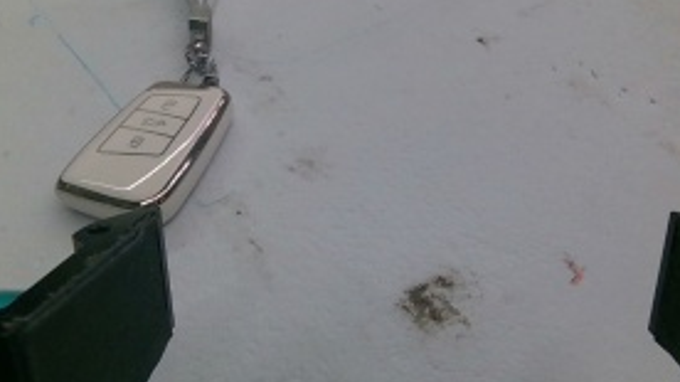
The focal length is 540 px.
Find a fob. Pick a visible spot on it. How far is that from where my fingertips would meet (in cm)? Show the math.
Where the fingertips would meet: pixel (403, 240), depth: about 11.4 cm
Fob: pixel (136, 168), depth: about 18.2 cm
Forward = object depth - fingertip depth = 18.2 - 11.4 = 6.8 cm
Right of the fingertips: about -8.5 cm
Down from the fingertips: about -2.0 cm
Distance = sqrt(forward^2 + right^2 + down^2) = sqrt(6.8^2 + (-8.5)^2 + (-2.0)^2) = 11.1 cm
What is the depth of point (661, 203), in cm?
21.9
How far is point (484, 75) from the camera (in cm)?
26.0
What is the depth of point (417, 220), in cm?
20.1
